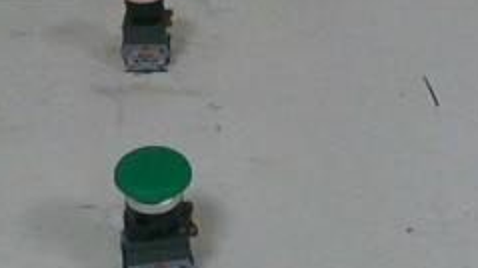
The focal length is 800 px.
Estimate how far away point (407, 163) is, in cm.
50.6
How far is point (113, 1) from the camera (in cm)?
69.9
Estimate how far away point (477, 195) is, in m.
0.479
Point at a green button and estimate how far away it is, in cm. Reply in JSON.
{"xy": [151, 175], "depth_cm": 39.4}
